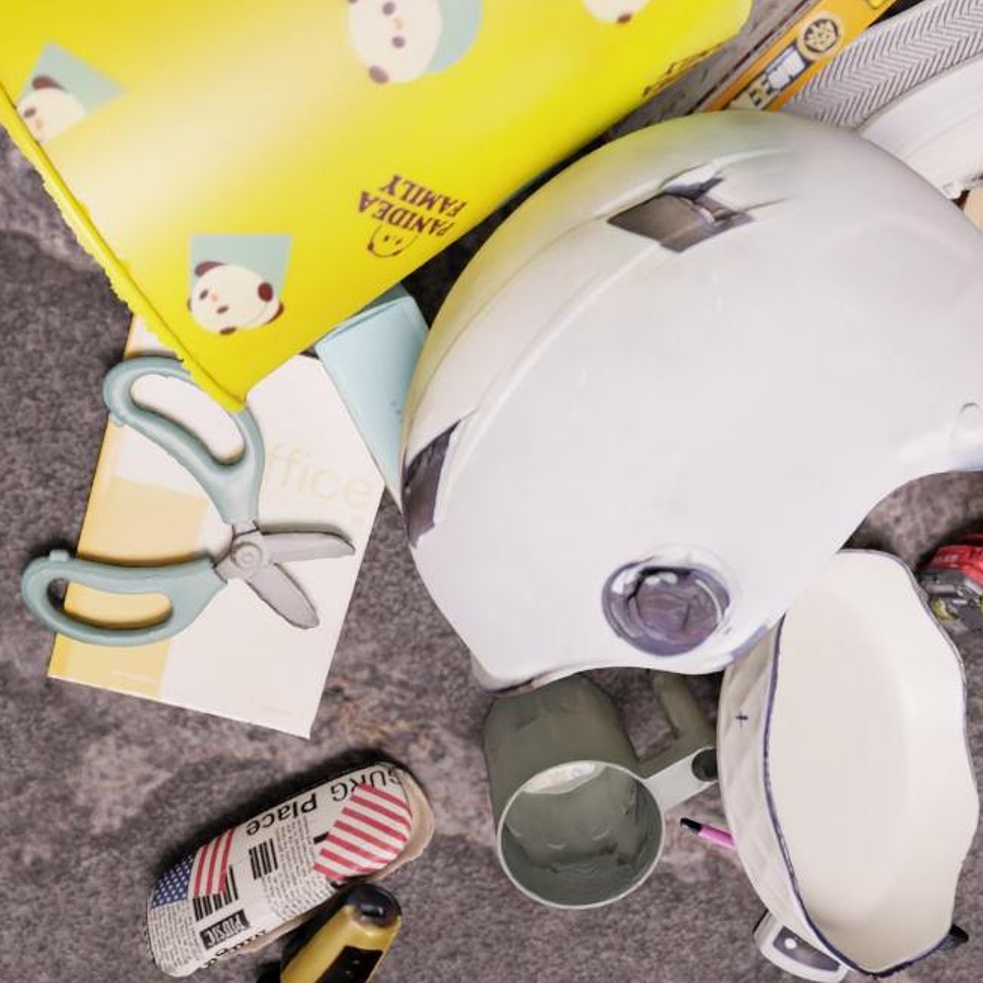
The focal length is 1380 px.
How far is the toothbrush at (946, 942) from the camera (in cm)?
77.4
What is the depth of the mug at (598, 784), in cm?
71.6
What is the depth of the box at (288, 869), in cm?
73.6
